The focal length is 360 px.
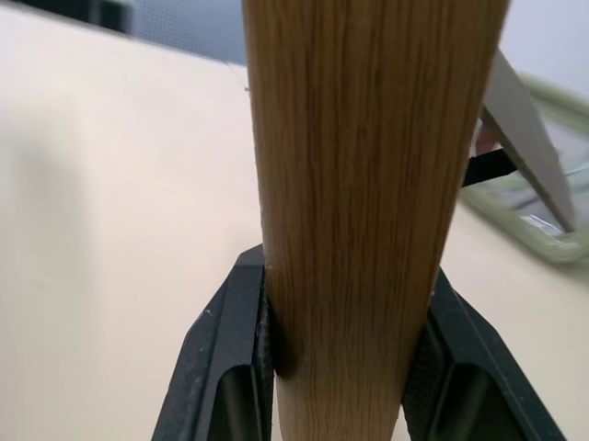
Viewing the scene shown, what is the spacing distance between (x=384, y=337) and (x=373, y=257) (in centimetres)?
1.7

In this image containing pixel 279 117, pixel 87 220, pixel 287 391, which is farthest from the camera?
pixel 87 220

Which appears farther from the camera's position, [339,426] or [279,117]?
[339,426]

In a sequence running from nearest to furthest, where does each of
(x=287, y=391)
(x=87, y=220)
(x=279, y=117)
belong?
(x=279, y=117) < (x=287, y=391) < (x=87, y=220)

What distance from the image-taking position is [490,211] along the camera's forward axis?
424 mm

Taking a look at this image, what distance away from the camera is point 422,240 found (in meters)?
0.057

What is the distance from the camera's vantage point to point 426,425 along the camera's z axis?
65 mm

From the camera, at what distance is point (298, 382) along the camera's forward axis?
7.3cm

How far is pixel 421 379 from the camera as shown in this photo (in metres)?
0.066

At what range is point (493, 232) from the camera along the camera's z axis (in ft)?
1.342

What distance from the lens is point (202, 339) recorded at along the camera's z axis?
0.061 meters

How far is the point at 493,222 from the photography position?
428mm

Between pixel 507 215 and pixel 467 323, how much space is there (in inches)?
16.05

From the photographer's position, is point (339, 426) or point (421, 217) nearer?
point (421, 217)

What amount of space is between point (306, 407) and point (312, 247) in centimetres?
4.2

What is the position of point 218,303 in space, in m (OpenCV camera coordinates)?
(-0.014, 0.016, 0.067)

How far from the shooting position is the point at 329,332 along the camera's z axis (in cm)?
6.4

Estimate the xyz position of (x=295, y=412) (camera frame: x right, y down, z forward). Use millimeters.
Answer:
(1, 43, 80)

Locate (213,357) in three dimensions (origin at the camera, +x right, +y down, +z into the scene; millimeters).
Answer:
(-13, 22, 58)

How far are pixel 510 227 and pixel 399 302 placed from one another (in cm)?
41.3
